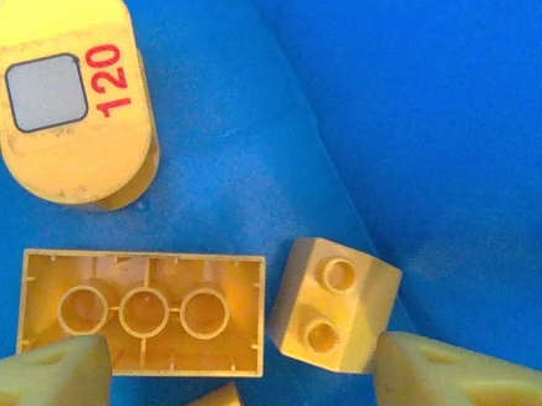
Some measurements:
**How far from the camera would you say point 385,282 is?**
14.0 centimetres

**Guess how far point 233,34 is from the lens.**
16.1 centimetres

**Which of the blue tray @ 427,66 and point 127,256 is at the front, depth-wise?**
the blue tray @ 427,66

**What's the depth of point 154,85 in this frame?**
15.6 centimetres

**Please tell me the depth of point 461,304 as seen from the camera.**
13.1 centimetres

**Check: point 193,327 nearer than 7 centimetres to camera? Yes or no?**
no

